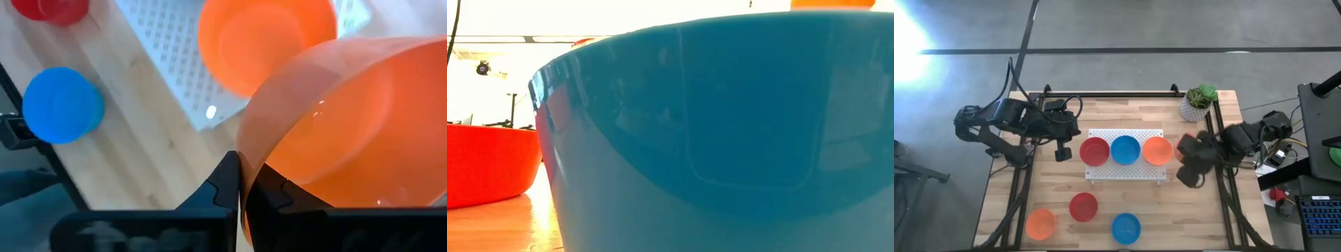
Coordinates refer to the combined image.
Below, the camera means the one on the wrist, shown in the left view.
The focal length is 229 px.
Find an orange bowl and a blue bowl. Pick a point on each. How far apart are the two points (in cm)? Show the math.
Orange bowl: pixel (328, 133), depth ≈ 13.7 cm
Blue bowl: pixel (62, 103), depth ≈ 38.9 cm
Difference across the image ≈ 34.3 cm
Depth difference = 38.9 − 13.7 = 25.2 cm
Distance = √(difference across the image² + depth difference²) = √(34.3² + 25.2²) = 42.6 cm
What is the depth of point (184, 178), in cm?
37.9
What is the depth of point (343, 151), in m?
0.145
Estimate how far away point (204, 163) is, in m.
0.377
